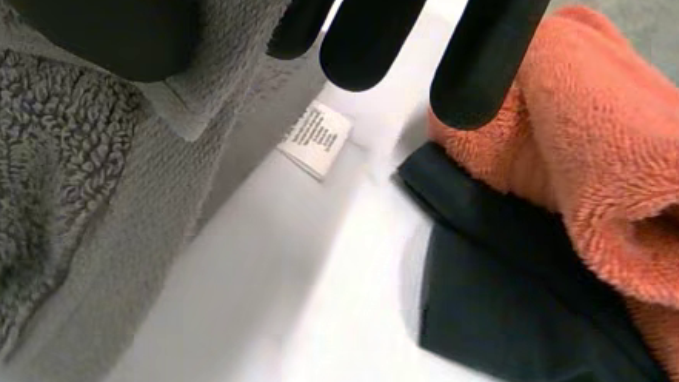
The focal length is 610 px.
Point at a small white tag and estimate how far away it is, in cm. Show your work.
Pixel: (314, 142)
Edge pixels: (296, 123), (337, 153)
Size in the image = sqrt((337 - 296)^2 + (153 - 123)^2) = 51 px
True size ≈ 2.4 cm
Distance = focal length * true size / size in the image = 610 * 2.4 / 51 = 28.7 cm
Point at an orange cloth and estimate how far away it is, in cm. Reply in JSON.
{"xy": [659, 188], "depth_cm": 16.5}
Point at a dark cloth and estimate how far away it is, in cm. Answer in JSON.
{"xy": [516, 308], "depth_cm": 23.7}
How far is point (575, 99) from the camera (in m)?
0.213
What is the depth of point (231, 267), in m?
0.210
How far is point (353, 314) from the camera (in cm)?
22.4
